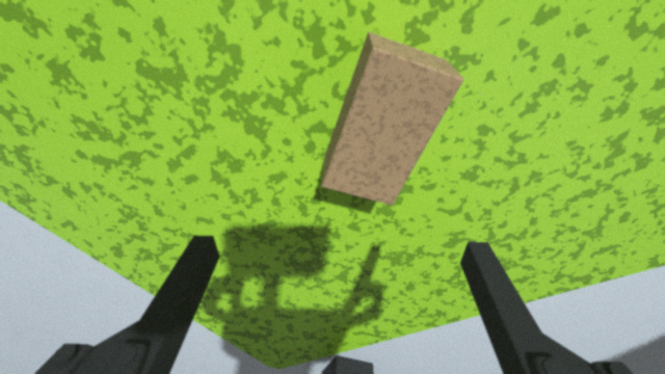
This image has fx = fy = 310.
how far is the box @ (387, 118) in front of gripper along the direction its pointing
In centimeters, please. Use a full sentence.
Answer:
In the pointing direction, the distance still to close between the jaws and the box @ (387, 118) is 5.4 centimeters.
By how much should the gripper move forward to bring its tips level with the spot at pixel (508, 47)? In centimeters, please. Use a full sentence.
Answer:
The remaining forward travel before the fingers are even with the spot at pixel (508, 47) is 8.7 centimeters.
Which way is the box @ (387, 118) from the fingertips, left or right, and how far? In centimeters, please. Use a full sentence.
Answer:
For the fingers to line up with the box @ (387, 118), the hand should shift 2.1 centimeters to the right.
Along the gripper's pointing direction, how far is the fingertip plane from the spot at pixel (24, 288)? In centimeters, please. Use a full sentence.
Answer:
The forward offset of the spot at pixel (24, 288) from the gripper's fingertips along the gripper's pointing direction is 9.1 centimeters.
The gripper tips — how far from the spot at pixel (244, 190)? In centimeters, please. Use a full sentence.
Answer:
Measured at the fingertips, my distance to the spot at pixel (244, 190) is 11.6 centimeters.
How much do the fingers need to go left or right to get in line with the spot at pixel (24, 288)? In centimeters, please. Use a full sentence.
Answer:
Centering the tool tip on the spot at pixel (24, 288) calls for a sideways translation of 29.2 centimeters to the left.
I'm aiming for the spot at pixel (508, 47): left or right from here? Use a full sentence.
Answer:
To center on the spot at pixel (508, 47), the arm must translate right.
